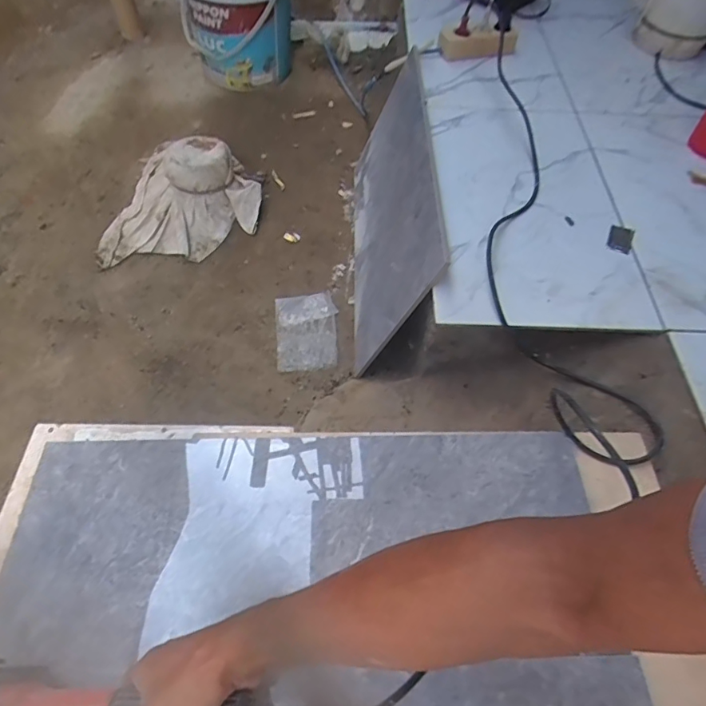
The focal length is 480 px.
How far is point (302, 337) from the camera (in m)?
0.913
